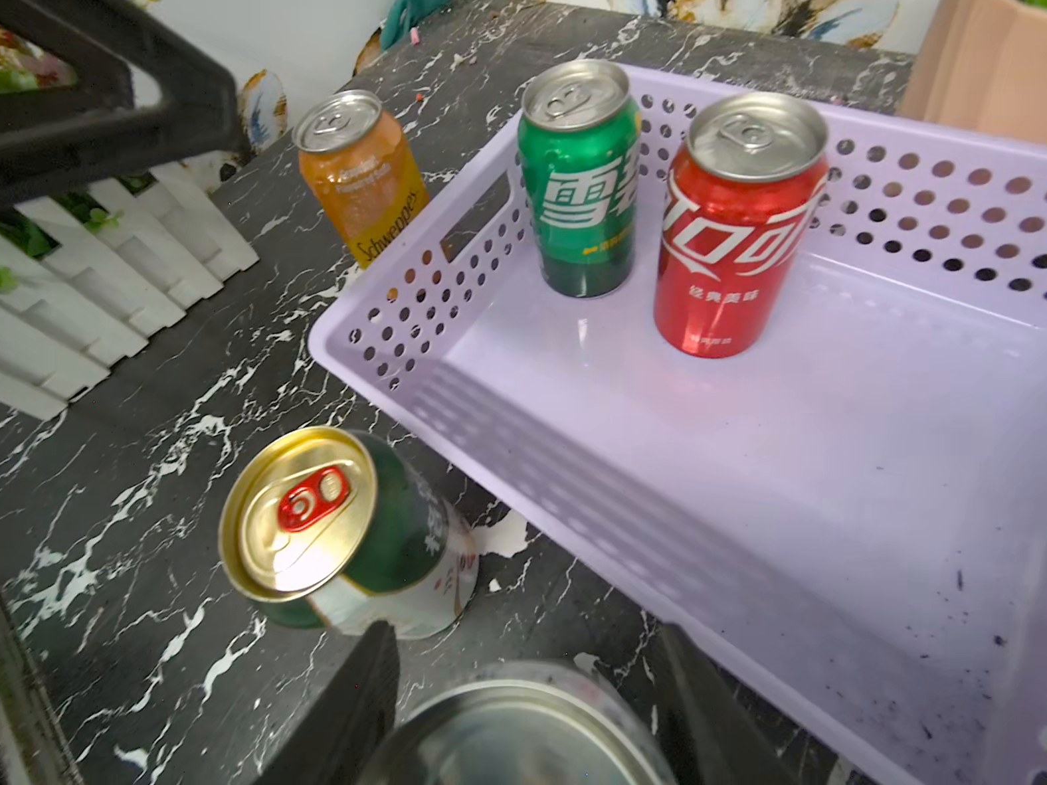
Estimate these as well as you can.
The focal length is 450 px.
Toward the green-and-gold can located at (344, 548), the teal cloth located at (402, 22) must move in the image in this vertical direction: down.
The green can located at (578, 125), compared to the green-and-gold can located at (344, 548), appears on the right side in the image.
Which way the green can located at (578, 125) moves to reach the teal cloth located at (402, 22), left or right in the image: left.
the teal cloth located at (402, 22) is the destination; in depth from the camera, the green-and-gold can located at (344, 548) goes farther
